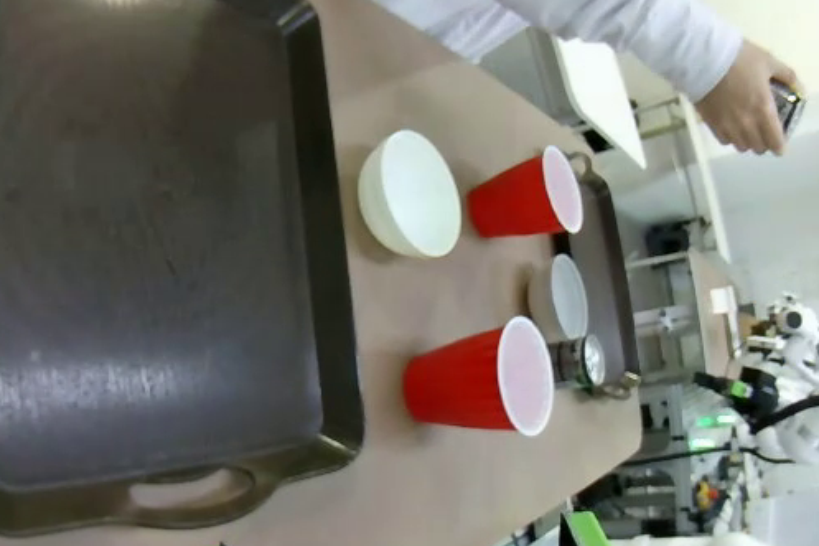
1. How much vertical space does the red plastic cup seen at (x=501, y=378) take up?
4.0 inches
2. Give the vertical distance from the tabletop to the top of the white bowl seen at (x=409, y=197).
1.9 inches
